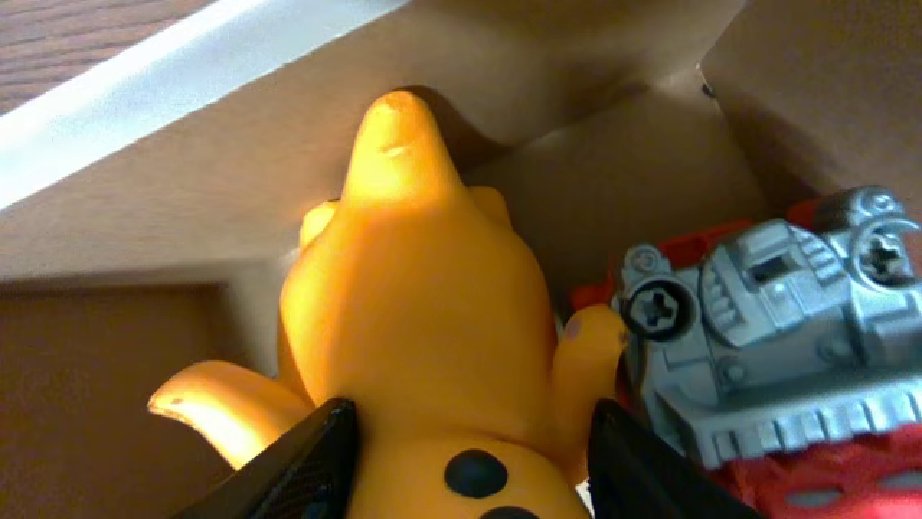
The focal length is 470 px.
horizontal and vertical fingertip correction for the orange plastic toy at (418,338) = left: 0.01 metres and up: 0.02 metres
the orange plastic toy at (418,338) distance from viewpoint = 0.09 metres
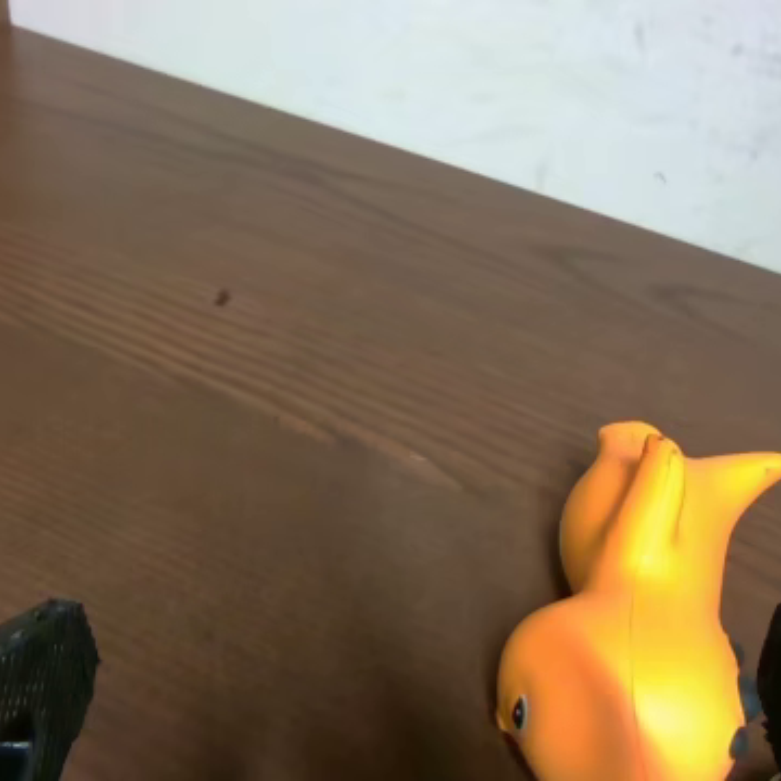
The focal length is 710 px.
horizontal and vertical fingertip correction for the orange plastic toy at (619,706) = right: 0.05 metres and down: 0.08 metres
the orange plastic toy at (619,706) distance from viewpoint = 0.18 metres
